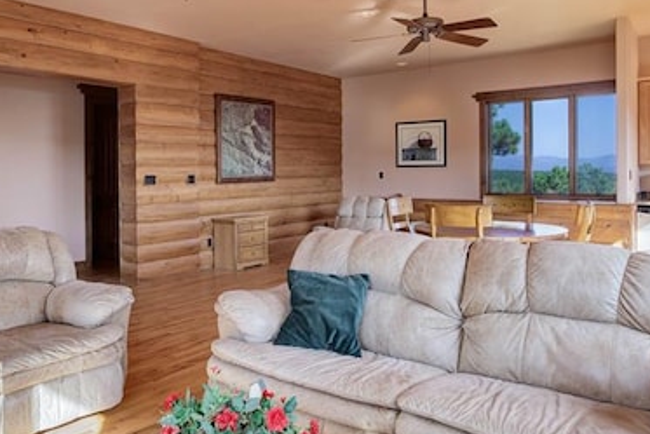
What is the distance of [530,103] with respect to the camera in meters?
8.29

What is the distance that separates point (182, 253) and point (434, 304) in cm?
485

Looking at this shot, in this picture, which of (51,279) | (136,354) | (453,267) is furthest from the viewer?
(136,354)

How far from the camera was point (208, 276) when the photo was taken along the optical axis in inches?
272

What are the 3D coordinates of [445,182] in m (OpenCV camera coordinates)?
(1.88, -0.56, 9.10)

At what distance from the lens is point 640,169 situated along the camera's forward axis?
7.43m

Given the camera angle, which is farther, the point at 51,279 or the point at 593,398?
the point at 51,279

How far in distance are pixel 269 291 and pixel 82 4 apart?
3879 mm

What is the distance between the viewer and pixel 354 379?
2418mm

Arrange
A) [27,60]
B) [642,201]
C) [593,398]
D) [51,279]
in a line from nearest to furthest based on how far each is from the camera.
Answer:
[593,398] → [51,279] → [27,60] → [642,201]

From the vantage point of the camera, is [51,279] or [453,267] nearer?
[453,267]

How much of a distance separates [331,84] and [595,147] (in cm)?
429

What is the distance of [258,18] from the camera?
6064mm

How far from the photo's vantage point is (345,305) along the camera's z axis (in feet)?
9.38

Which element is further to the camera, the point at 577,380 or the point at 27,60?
the point at 27,60

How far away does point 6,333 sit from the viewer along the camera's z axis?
304 centimetres

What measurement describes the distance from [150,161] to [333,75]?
14.4 ft

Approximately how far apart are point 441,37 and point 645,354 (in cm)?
388

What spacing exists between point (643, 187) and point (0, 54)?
7.53 m

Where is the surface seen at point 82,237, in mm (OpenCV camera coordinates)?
(-3418, 293, 7677)

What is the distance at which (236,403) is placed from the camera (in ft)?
4.76

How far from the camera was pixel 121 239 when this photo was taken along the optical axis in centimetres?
658

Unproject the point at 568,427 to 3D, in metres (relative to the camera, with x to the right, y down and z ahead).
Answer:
(0.80, 0.70, 1.97)
